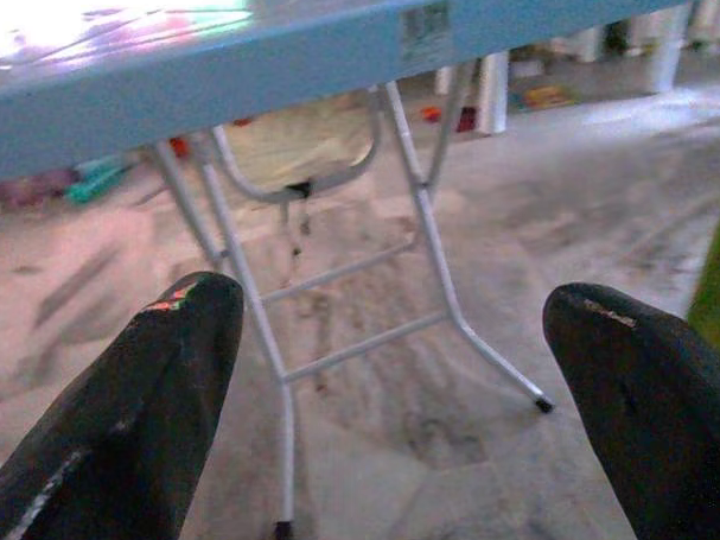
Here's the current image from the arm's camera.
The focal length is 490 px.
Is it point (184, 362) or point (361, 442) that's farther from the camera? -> Point (361, 442)
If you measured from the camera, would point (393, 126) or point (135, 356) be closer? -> Point (135, 356)
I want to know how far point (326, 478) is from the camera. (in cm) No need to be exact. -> 84 centimetres
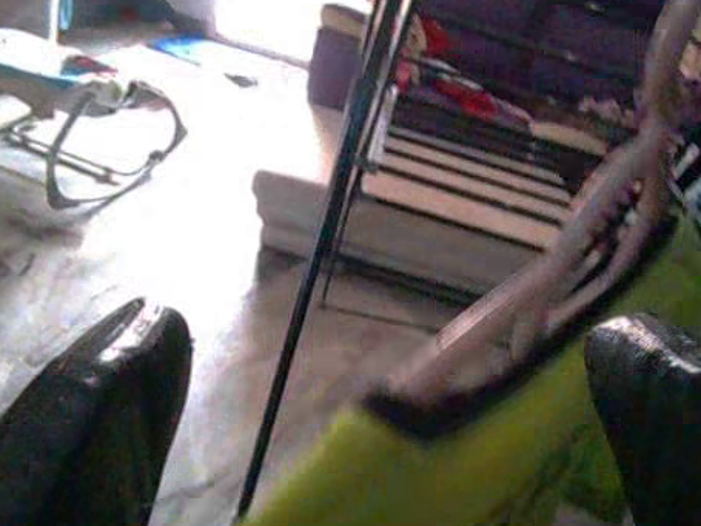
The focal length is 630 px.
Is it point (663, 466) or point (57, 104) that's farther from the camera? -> Point (57, 104)
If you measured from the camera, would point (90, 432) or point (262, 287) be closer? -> Point (90, 432)
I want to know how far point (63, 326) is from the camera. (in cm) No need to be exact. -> 115 centimetres
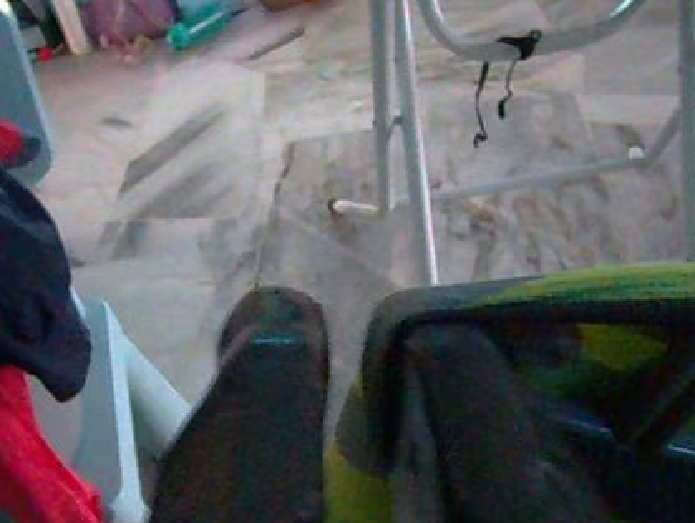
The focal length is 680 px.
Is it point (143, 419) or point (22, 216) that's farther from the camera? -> Point (143, 419)
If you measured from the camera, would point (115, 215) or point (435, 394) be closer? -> Point (435, 394)
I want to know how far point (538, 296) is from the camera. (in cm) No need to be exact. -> 9 centimetres
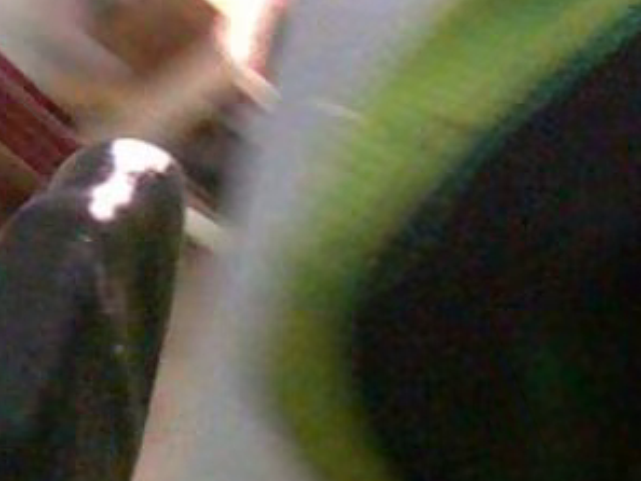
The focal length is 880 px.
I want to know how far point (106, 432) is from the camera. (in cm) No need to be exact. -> 7 centimetres
